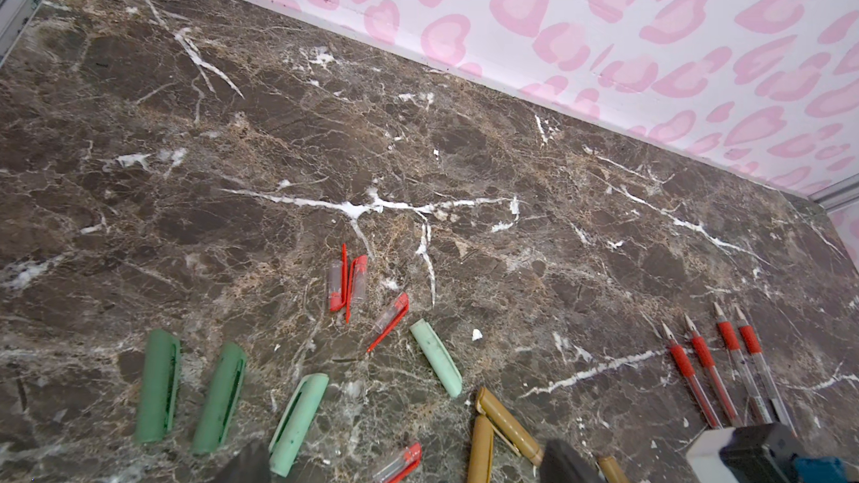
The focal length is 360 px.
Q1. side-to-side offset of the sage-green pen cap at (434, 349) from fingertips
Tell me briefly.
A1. 0.8 in right to line up with the sage-green pen cap at (434, 349).

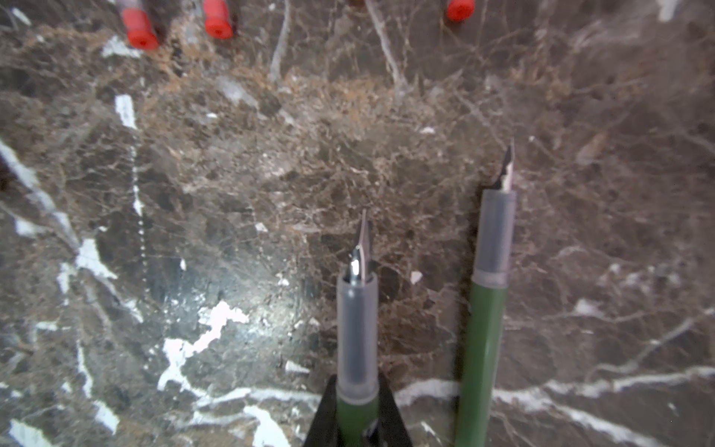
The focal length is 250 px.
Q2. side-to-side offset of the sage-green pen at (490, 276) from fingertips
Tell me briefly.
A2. 1.8 in right to line up with the sage-green pen at (490, 276).

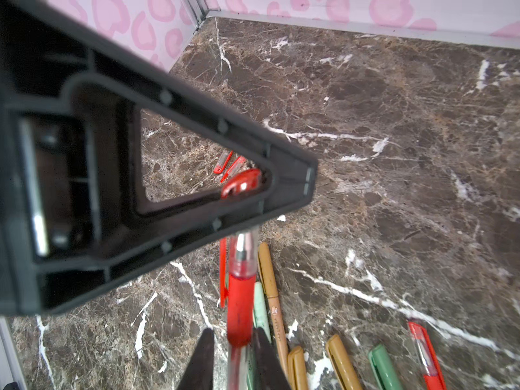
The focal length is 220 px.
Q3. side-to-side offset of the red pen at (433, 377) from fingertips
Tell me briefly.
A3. 6.6 in right to line up with the red pen at (433, 377).

